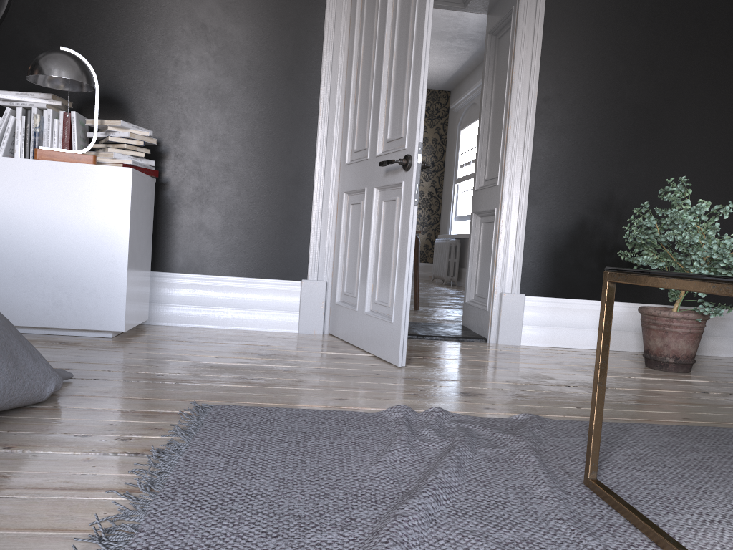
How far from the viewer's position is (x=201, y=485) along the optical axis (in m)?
1.44

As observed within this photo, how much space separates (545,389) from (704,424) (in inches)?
25.5

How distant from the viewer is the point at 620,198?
13.9ft

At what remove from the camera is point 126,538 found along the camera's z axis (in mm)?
1167

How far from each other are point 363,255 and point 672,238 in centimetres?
165

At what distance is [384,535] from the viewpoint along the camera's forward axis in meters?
1.20

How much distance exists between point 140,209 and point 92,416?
1777 mm

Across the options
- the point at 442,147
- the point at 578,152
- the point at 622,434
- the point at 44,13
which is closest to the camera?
the point at 622,434

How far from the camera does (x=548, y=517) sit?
1.40 m

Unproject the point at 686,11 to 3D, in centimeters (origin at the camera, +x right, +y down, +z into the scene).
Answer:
(211, -182, 418)

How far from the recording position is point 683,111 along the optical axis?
13.9 ft

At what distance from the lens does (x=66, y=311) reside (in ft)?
10.6

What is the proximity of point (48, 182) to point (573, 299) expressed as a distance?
321cm

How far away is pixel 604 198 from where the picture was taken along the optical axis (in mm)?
4210

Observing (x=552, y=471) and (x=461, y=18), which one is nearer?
(x=552, y=471)

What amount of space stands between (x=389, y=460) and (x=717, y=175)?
3.70 meters

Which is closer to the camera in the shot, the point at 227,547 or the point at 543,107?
the point at 227,547

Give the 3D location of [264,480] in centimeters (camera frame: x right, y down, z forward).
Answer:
(-24, 45, 149)

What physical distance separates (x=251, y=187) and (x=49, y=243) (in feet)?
3.99

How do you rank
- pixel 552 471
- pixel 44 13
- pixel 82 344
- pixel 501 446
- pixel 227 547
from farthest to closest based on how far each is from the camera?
pixel 44 13 > pixel 82 344 > pixel 501 446 > pixel 552 471 > pixel 227 547

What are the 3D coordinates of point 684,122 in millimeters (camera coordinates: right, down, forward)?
(2124, -1105, 4237)

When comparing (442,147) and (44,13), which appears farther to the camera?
(442,147)

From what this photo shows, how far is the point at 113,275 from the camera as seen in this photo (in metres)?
3.25
